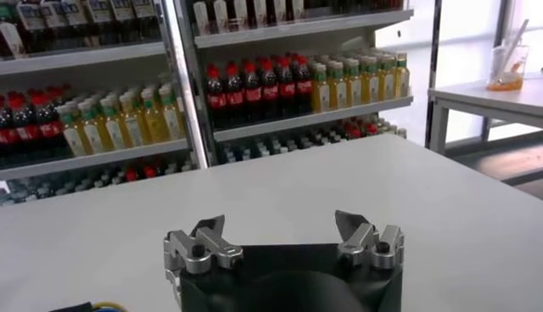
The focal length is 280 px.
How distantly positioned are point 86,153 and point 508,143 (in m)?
2.830

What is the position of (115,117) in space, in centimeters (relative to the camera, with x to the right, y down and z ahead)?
(-59.0, -15.5, 103.7)

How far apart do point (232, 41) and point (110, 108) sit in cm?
51.4

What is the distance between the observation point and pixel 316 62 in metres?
1.275

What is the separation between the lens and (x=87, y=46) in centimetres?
97.4

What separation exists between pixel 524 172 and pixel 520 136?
66.9 cm

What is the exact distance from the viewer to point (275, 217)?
416 millimetres

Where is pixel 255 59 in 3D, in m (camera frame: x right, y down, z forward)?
(-0.088, -0.460, 1.298)

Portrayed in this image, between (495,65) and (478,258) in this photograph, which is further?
(495,65)

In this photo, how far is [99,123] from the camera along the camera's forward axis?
3.391 ft

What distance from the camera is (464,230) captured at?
0.342 metres

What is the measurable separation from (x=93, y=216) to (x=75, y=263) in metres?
0.124

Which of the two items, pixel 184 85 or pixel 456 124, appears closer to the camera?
pixel 184 85

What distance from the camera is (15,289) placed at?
34.1 centimetres

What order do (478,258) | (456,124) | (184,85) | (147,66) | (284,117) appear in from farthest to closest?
(456,124)
(147,66)
(284,117)
(184,85)
(478,258)

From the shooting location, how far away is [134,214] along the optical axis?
0.468 m

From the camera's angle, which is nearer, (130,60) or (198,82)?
(198,82)

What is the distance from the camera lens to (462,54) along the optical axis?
6.292 ft

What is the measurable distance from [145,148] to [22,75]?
2.272ft

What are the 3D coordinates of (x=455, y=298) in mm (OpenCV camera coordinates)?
(168, 129, 260)

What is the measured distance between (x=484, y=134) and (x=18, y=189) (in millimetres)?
2923

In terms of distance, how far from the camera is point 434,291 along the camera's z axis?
26.9cm

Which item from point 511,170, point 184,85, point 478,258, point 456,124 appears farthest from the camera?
point 456,124
